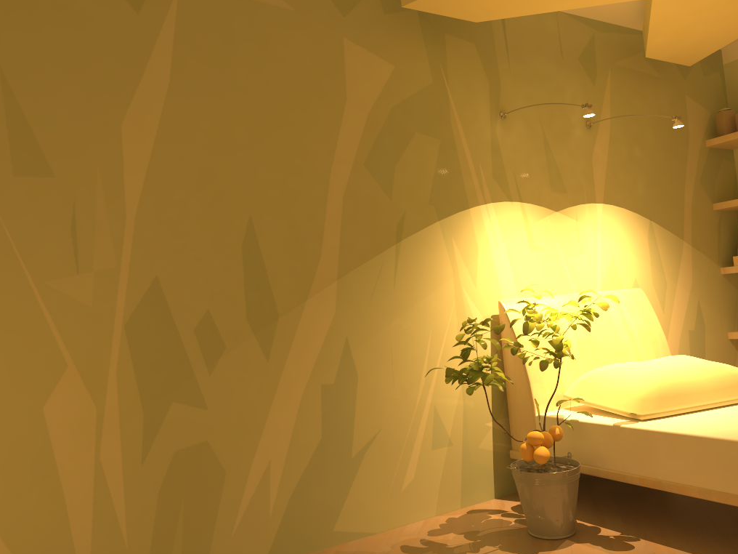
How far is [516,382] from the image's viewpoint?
290 centimetres

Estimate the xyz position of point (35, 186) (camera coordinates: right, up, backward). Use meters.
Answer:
(-1.07, 0.29, -2.07)

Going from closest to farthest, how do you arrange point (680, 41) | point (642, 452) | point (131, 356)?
point (131, 356) < point (642, 452) < point (680, 41)

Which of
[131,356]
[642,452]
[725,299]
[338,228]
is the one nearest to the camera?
[131,356]

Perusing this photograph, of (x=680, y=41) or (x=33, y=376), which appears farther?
(x=680, y=41)

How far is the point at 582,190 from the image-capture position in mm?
3403

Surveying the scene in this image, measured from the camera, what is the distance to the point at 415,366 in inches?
109

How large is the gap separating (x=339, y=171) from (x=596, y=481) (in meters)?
1.88

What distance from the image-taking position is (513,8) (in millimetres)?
2810

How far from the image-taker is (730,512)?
8.15ft

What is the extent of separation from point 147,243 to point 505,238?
1.66 metres

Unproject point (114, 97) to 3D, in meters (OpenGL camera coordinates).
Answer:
(-0.88, 0.62, -2.23)

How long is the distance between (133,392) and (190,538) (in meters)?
0.55

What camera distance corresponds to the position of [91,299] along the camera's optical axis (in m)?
2.13

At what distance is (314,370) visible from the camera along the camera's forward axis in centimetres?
252

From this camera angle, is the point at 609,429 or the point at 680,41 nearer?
the point at 609,429

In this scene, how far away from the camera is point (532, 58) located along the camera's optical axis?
10.8 ft

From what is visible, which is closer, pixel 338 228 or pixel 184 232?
pixel 184 232

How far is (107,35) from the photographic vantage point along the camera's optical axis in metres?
2.23

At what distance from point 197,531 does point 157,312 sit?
0.77 metres

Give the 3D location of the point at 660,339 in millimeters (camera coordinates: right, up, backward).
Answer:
(1519, -327, -3350)

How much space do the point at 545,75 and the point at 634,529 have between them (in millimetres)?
2199

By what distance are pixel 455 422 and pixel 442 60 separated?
165 centimetres
